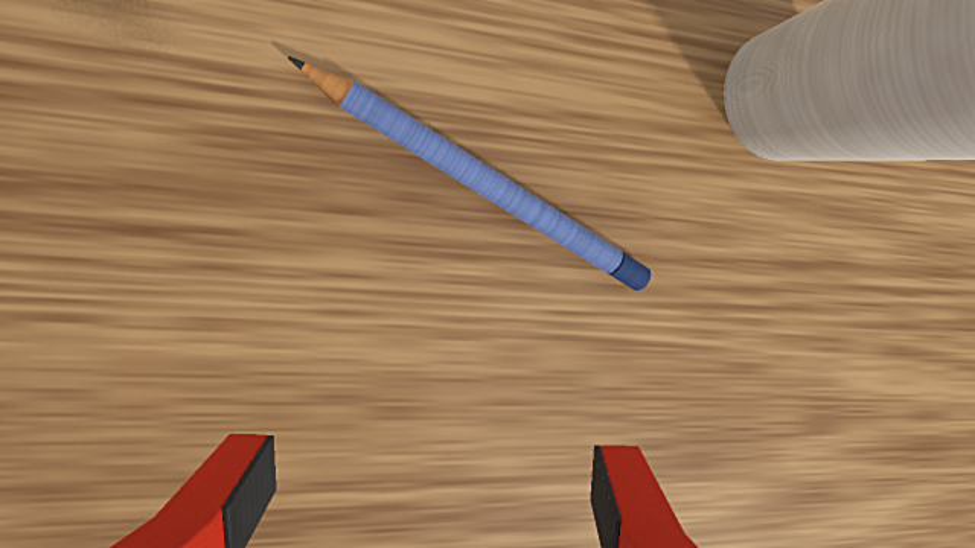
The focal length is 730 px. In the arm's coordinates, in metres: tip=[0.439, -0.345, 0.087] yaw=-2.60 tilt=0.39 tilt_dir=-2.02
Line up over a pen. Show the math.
Pen: pixel (477, 175)
Spot straight below the gripper: (360, 377)
Error right in the image ≈ 0.033 m
Error up in the image ≈ 0.065 m
Image right, in the arm's axes = (cos(yaw), sin(yaw)) = (cos(-2.60), sin(-2.60)) = (-0.857, -0.516)
Image up, in the arm's axes = (-sin(yaw), cos(yaw)) = (0.516, -0.857)
Move = error right × image right + error up × image up = 0.033 × (-0.857, -0.516) + 0.065 × (0.516, -0.857) = (0.005, -0.073) m
New position = tip + move = (0.439, -0.345) + (0.005, -0.073) = (0.444, -0.418) m
Length of the move = √(0.005² + (-0.073)²) = 0.073 m
Lined up to begin with (within 0.02 m)? 0.073 ≥ 0.02, so no
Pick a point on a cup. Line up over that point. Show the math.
Cup: pixel (859, 82)
Spot straight below the gripper: (360, 377)
Error right in the image ≈ 0.126 m
Error up in the image ≈ 0.092 m
Image right, in the arm's axes = (cos(yaw), sin(yaw)) = (cos(-2.60), sin(-2.60)) = (-0.857, -0.516)
Image up, in the arm's axes = (-sin(yaw), cos(yaw)) = (0.516, -0.857)
Move = error right × image right + error up × image up = 0.126 × (-0.857, -0.516) + 0.092 × (0.516, -0.857) = (-0.061, -0.144) m
New position = tip + move = (0.439, -0.345) + (-0.061, -0.144) = (0.378, -0.489) m
Length of the move = √((-0.061)² + (-0.144)²) = 0.156 m
Lined up to begin with (within 0.02 m)? 0.156 ≥ 0.02, so no
